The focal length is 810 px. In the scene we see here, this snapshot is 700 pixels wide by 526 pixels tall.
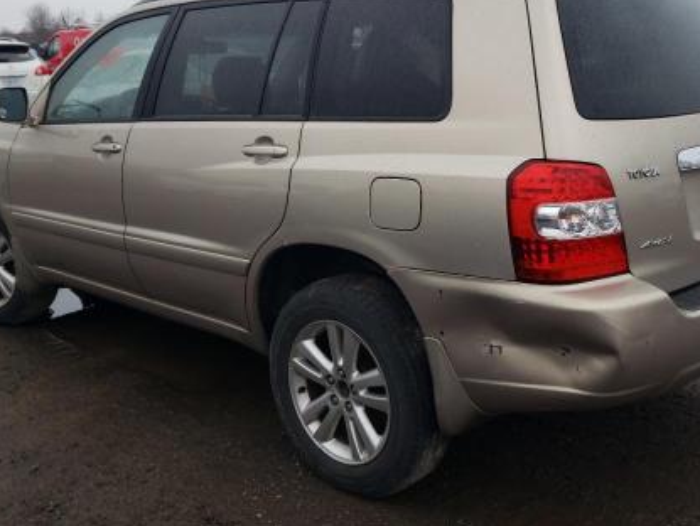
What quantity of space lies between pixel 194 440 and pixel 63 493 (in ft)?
1.71

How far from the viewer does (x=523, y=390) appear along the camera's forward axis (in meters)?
2.34

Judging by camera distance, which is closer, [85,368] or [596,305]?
[596,305]

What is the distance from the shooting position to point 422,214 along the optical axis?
7.93 ft

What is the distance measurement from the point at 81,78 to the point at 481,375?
2592mm

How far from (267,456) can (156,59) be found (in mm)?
1753

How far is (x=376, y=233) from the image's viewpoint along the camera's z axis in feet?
8.32

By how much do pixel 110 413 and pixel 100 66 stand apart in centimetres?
161

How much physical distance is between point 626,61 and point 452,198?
72cm

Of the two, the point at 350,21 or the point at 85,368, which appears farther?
the point at 85,368

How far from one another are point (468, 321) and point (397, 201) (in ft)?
1.40

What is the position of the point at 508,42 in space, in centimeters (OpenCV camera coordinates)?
(48, -66, 238)

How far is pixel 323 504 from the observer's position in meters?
2.82

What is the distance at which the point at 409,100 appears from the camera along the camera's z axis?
2578 millimetres

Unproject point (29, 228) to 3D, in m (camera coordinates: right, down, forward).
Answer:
(-1.62, -0.18, 4.19)

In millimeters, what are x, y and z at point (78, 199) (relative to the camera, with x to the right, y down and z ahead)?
(-1256, -297, 3811)

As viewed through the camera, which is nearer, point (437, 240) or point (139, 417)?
point (437, 240)

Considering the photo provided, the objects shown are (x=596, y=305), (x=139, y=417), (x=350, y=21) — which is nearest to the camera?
(x=596, y=305)

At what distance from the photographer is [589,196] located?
2.22m

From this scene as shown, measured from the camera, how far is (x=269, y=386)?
3.77 meters

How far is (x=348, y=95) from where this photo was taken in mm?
2756

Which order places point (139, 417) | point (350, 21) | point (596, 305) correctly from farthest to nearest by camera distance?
point (139, 417)
point (350, 21)
point (596, 305)

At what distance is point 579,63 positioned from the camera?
2.33m
